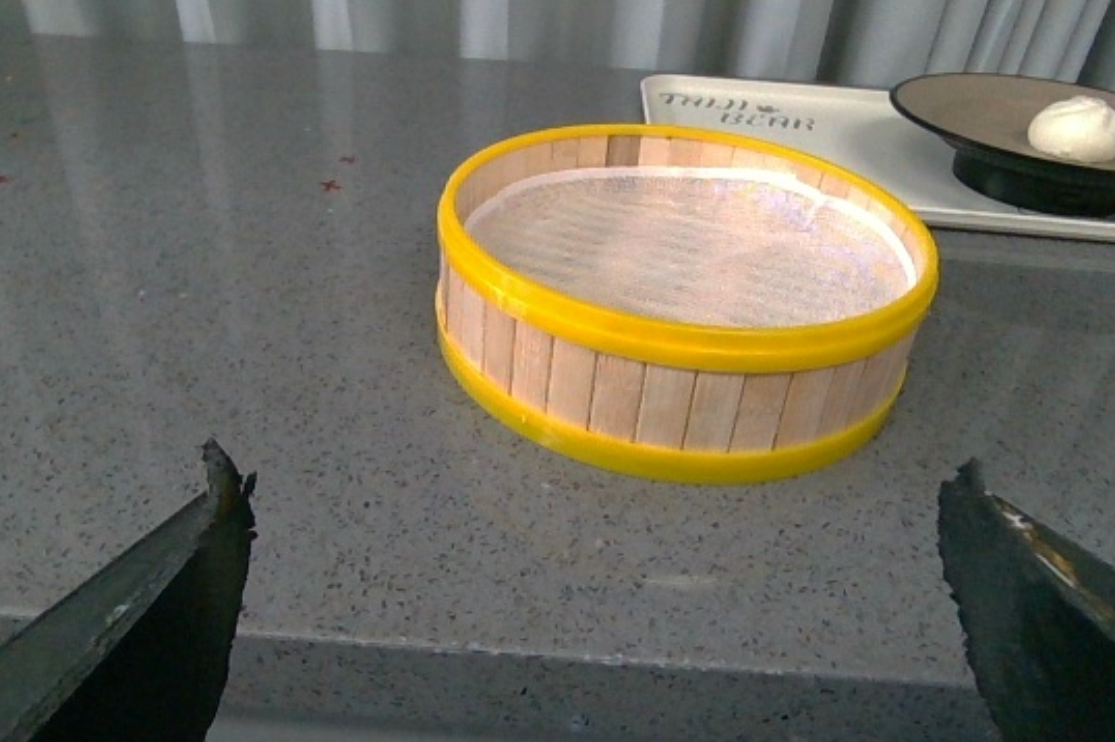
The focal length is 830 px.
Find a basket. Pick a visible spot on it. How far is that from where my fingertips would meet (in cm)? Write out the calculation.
Where the fingertips would meet: pixel (585, 510), depth: about 10.2 cm
Basket: pixel (631, 390), depth: about 29.6 cm
Forward = object depth - fingertip depth = 29.6 - 10.2 = 19.4 cm
Right of the fingertips: about 3.3 cm
Down from the fingertips: about -0.2 cm
Straight-line distance = sqrt(forward^2 + right^2 + down^2) = sqrt(19.4^2 + 3.3^2 + (-0.2)^2) = 19.7 cm
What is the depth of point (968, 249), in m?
0.507
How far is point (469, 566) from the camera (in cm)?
27.5
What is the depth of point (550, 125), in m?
0.668
